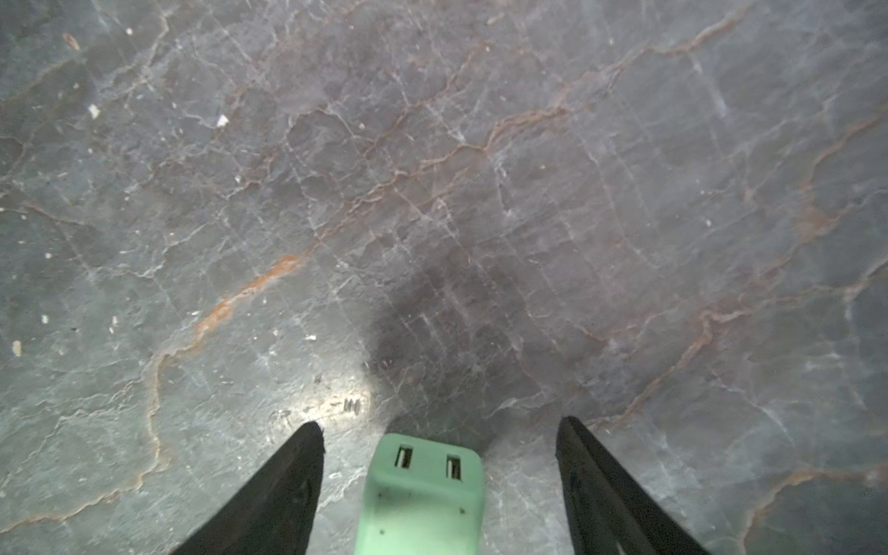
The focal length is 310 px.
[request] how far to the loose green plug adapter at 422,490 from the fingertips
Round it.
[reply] approximately 2 cm
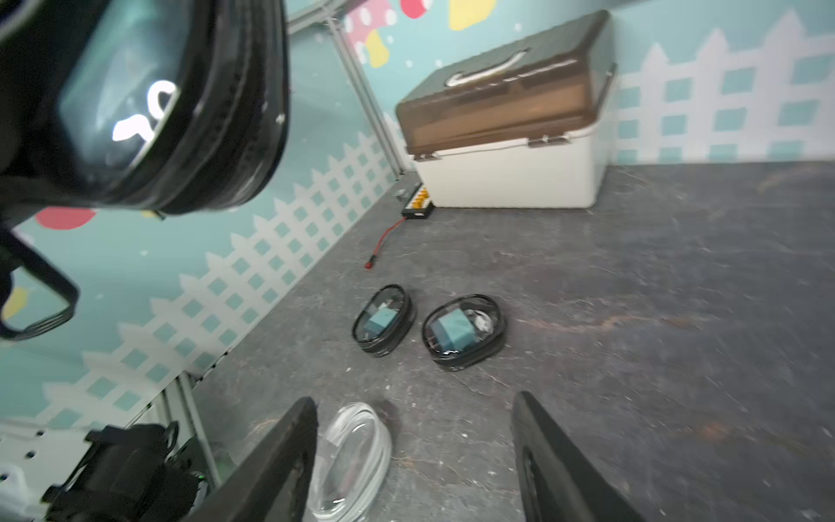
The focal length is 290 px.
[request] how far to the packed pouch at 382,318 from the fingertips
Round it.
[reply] approximately 35 cm
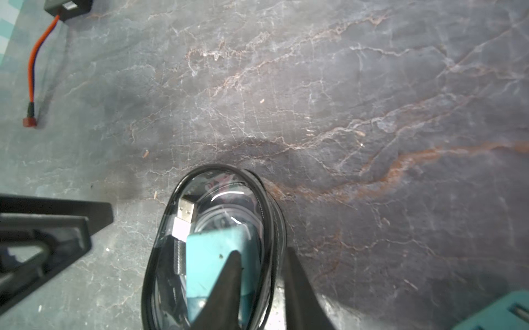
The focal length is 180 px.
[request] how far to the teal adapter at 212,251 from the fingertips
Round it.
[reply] approximately 3 cm
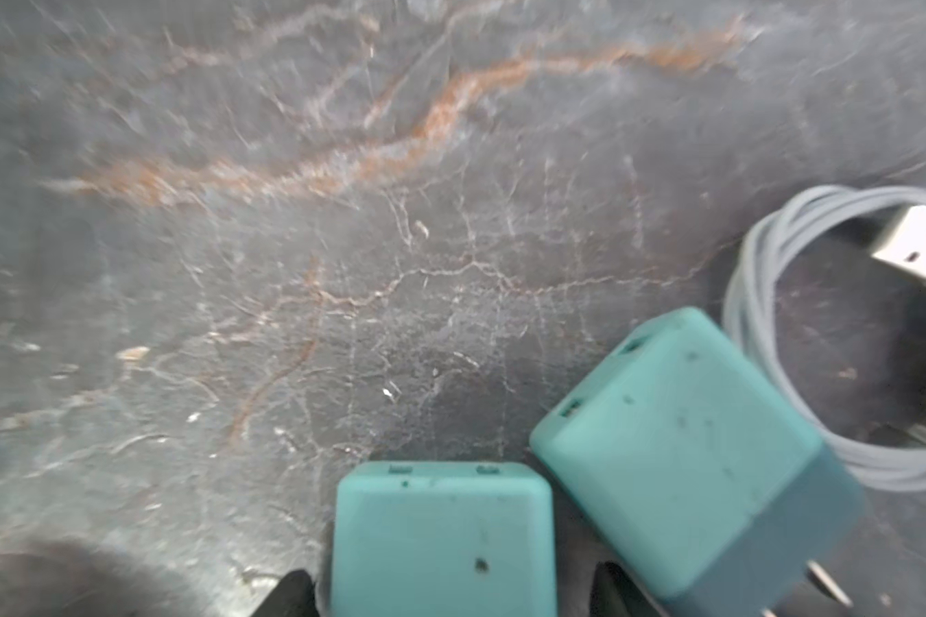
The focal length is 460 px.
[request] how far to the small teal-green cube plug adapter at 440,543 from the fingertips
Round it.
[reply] approximately 2 cm
